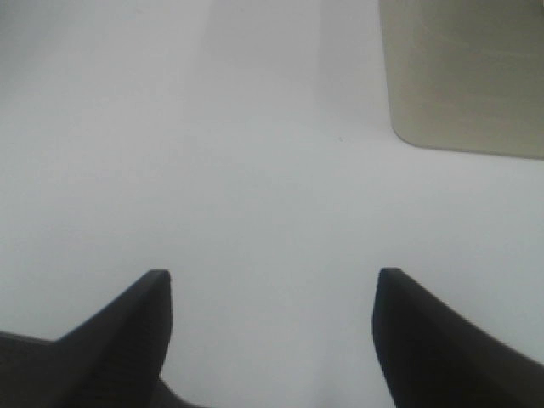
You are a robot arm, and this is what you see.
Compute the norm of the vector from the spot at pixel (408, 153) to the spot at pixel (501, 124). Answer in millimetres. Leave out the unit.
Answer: 91
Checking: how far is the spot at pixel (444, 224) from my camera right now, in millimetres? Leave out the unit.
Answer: 408
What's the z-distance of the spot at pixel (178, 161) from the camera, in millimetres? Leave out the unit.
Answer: 455
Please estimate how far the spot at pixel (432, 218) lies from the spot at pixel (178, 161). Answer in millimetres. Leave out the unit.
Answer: 265
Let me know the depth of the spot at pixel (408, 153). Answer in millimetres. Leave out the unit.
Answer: 464
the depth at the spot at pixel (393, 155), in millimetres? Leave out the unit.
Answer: 462
